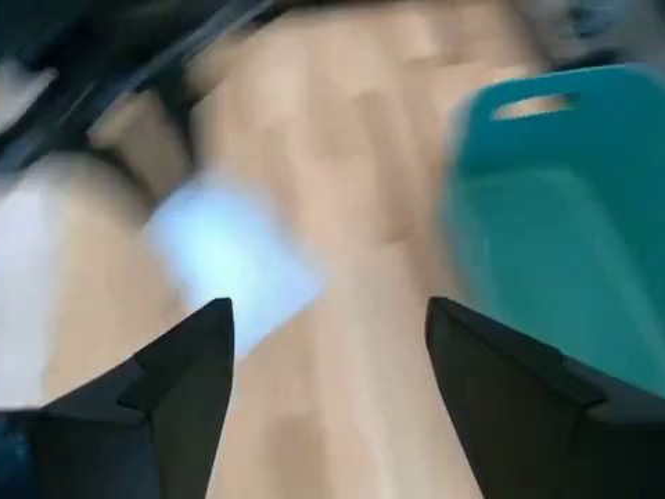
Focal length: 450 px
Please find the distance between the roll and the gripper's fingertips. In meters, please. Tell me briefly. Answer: I estimate 0.315 metres.
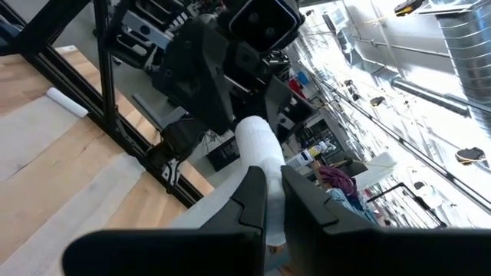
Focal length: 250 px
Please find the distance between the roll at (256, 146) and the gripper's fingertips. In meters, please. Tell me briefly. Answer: I estimate 0.019 metres.
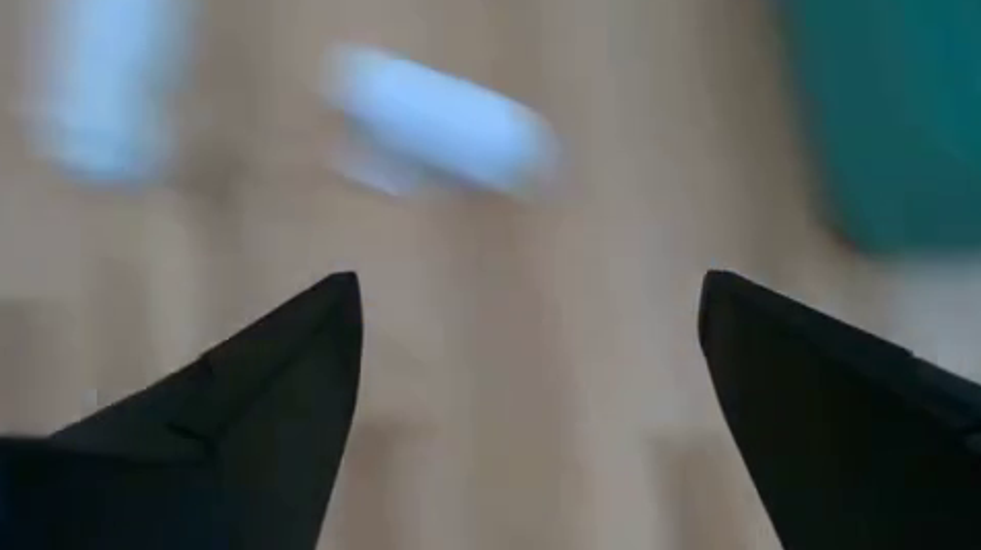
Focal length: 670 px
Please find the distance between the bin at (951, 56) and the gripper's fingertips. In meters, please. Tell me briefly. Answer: I estimate 0.386 metres.
